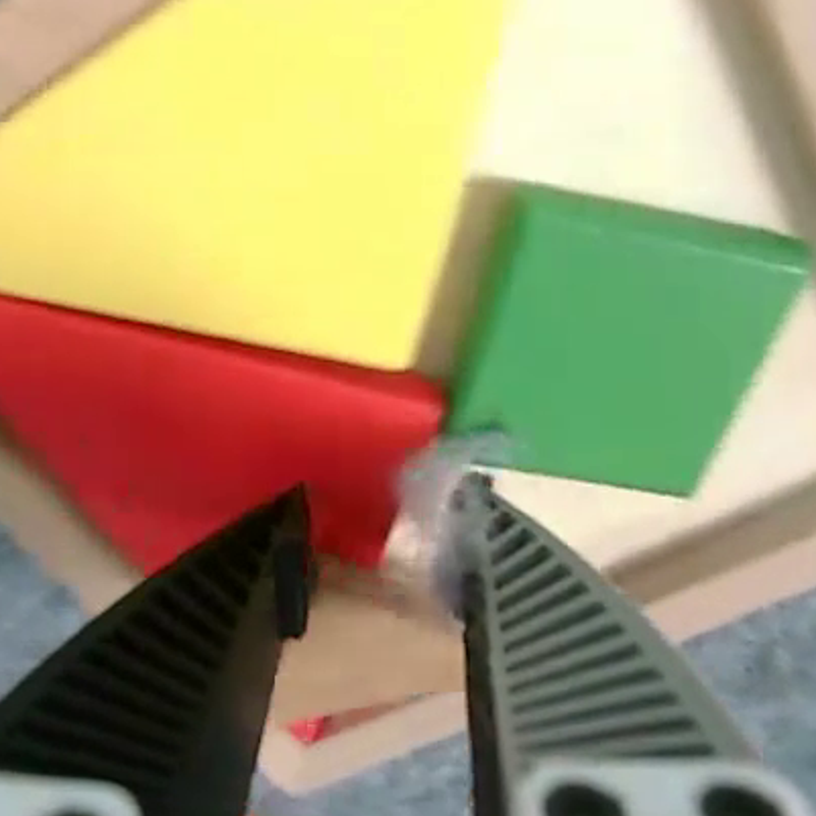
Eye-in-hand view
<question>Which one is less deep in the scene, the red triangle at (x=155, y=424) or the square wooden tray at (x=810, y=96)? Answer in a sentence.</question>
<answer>Of the two, the red triangle at (x=155, y=424) and the square wooden tray at (x=810, y=96), the one nearest the camera is the square wooden tray.</answer>
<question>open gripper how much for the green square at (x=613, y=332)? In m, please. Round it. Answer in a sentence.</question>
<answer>The real width of the green square at (x=613, y=332) is roughly 0.03 m.</answer>
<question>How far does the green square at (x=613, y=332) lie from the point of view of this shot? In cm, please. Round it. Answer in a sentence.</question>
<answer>From where the picture was taken, the green square at (x=613, y=332) is about 11 cm away.</answer>
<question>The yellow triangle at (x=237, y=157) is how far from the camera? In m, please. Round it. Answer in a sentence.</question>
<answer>Measured from the camera, the yellow triangle at (x=237, y=157) is 0.10 m away.</answer>
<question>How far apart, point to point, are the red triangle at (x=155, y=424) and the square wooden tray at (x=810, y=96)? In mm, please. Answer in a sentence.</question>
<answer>The distance of the red triangle at (x=155, y=424) from the square wooden tray at (x=810, y=96) is about 85 mm.</answer>
